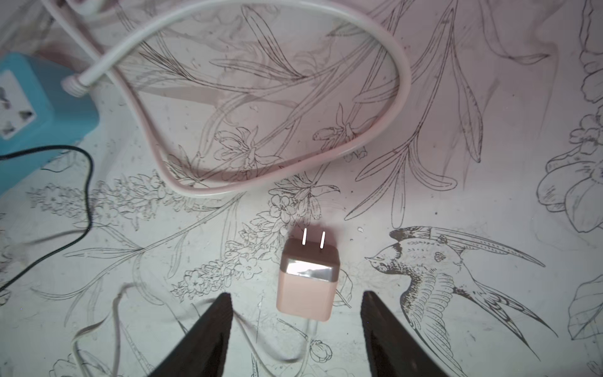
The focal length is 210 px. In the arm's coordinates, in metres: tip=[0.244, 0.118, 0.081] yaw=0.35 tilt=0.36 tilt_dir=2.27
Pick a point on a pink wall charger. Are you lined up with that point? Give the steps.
Pink wall charger: at (308, 282)
Where the gripper would land: (306, 253)
Offset right in the picture ≈ 0.002 m
Offset up in the picture ≈ -0.018 m
Picture right, in the arm's axes = (cos(yaw), sin(yaw)) = (cos(0.35), sin(0.35)) = (0.939, 0.343)
Picture up, in the arm's axes = (-sin(yaw), cos(yaw)) = (-0.343, 0.939)
Move = offset right · picture right + offset up · picture up = 0.002 · (0.939, 0.343) + (-0.018) · (-0.343, 0.939) = (0.008, -0.016) m
Target = tip + move = (0.244, 0.118) + (0.008, -0.016) = (0.252, 0.102) m
Length of the move = √(0.008² + (-0.016)²) = 0.018 m
Lined up (within 0.02 m)? 0.018 < 0.02, so yes
